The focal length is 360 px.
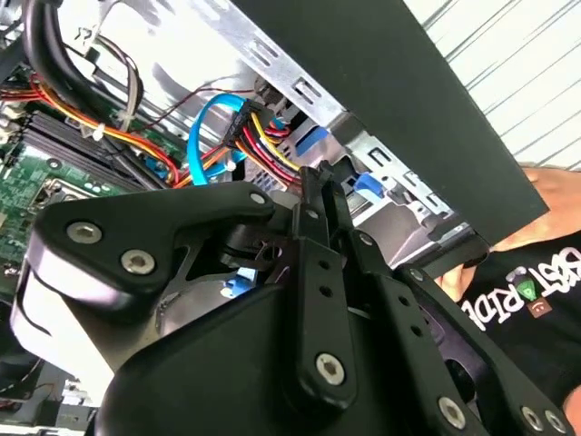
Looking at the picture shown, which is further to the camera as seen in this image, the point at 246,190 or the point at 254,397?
the point at 246,190

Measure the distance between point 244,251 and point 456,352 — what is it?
0.227 ft

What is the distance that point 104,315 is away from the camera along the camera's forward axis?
0.226 ft

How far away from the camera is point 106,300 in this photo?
0.218ft

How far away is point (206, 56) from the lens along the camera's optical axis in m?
0.282

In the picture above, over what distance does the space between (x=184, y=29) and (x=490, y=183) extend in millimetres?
234

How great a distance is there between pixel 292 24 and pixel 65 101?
146mm

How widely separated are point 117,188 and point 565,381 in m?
0.676

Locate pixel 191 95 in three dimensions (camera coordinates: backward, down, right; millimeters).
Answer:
(-302, -102, -83)

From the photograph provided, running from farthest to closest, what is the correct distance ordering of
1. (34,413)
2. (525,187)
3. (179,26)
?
(34,413) > (179,26) > (525,187)

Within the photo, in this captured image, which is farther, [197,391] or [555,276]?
[555,276]

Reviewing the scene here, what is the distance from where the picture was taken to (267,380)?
65mm

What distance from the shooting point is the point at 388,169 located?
0.543 ft

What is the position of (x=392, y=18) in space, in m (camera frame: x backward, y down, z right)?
(-0.115, -0.064, 0.033)

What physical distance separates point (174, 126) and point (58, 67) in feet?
0.503

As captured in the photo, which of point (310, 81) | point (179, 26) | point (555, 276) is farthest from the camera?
point (555, 276)

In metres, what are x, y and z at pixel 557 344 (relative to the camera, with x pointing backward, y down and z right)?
(-0.557, 0.201, 0.420)

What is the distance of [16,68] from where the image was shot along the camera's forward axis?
0.242m

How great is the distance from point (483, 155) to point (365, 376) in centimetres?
12.8

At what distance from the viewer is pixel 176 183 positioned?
27.2 cm

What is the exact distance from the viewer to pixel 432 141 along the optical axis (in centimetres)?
15.2

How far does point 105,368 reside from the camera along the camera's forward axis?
65 millimetres

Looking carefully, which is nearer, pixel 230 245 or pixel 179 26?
pixel 230 245
